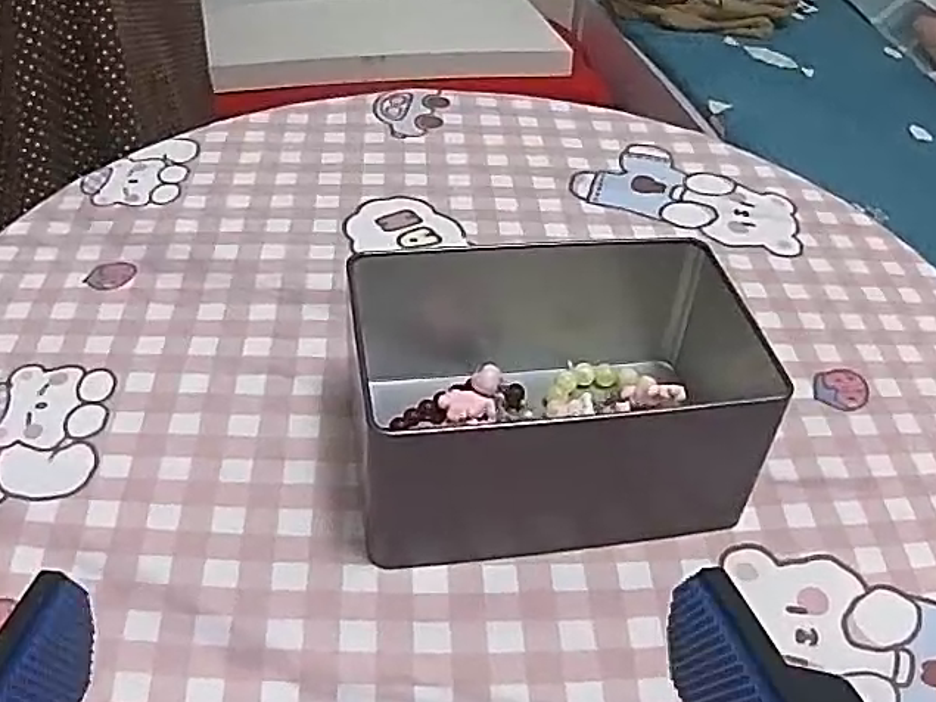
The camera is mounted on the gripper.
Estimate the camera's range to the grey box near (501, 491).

Maybe 291mm.

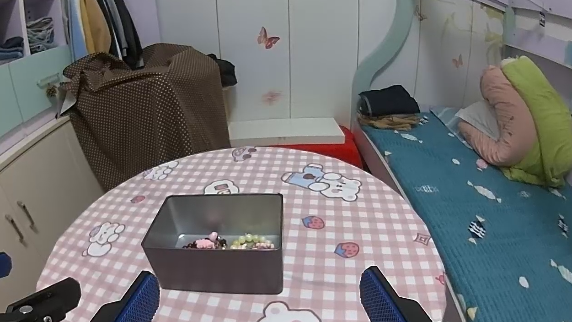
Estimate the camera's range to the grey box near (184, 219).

Maybe 357mm.

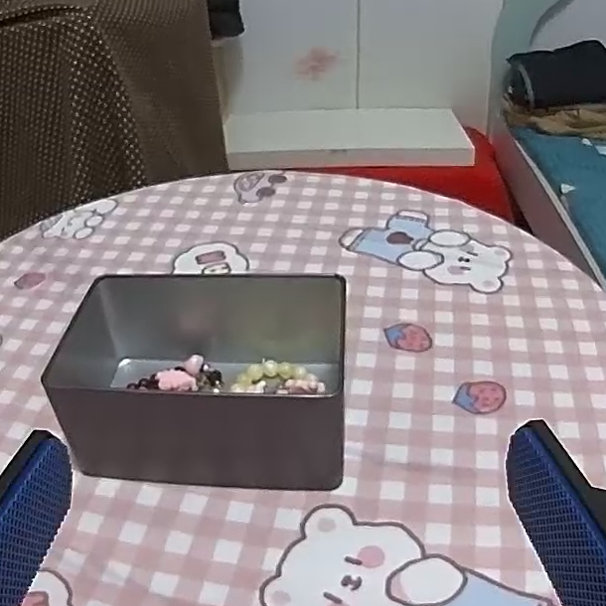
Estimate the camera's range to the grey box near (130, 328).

Maybe 361mm.

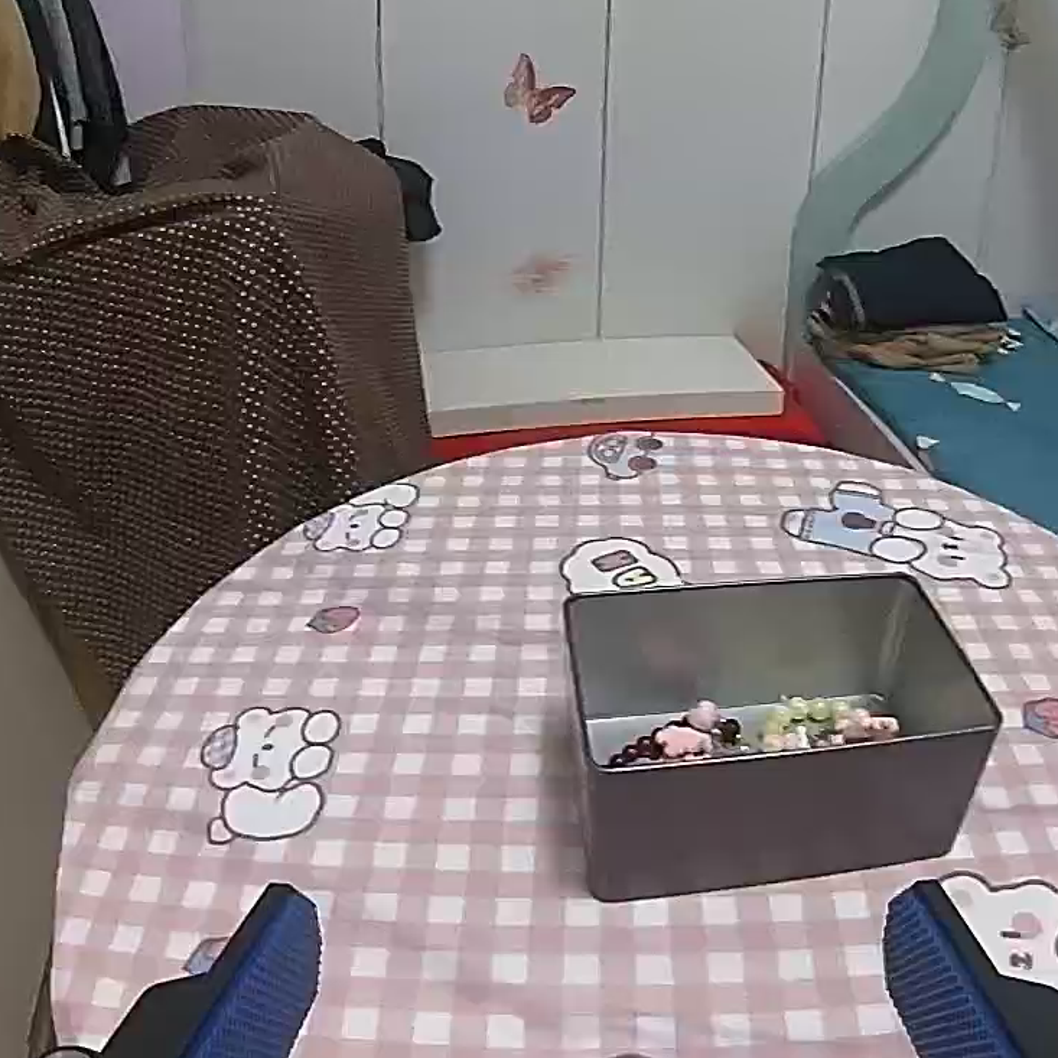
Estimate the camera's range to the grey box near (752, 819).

Maybe 289mm.

